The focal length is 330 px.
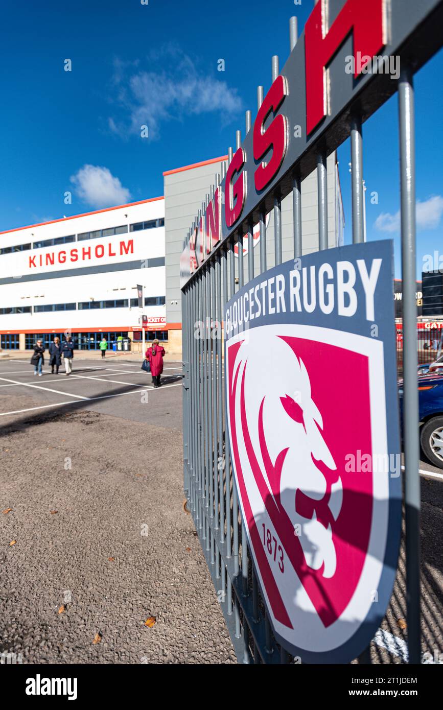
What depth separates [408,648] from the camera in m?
0.84

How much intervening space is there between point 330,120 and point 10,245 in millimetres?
48035

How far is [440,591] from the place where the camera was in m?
2.38

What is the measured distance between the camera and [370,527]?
0.89m

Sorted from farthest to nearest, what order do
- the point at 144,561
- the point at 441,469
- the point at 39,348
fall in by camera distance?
the point at 39,348
the point at 441,469
the point at 144,561

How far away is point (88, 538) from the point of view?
10.5ft

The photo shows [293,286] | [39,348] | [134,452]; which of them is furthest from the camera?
[39,348]

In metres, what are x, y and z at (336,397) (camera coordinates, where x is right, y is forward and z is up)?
(0.35, 1.01, -0.13)

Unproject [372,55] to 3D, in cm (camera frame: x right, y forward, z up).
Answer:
(38, 83, 76)

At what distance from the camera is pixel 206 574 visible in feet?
8.89

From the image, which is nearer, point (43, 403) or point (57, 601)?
point (57, 601)

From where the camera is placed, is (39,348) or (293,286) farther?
(39,348)

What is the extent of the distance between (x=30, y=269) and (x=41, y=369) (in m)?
27.3

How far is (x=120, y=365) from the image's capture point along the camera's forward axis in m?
22.0

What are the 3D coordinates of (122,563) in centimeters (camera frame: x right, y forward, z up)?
(-85, 283, -179)

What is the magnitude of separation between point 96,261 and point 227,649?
36.0m

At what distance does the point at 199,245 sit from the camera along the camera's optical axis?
10.0 feet

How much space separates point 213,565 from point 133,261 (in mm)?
32143

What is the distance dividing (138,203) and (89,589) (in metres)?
33.5

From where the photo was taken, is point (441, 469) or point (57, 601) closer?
point (57, 601)

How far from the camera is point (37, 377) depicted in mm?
15289

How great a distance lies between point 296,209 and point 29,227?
44.8m

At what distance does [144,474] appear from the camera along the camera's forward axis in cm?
467
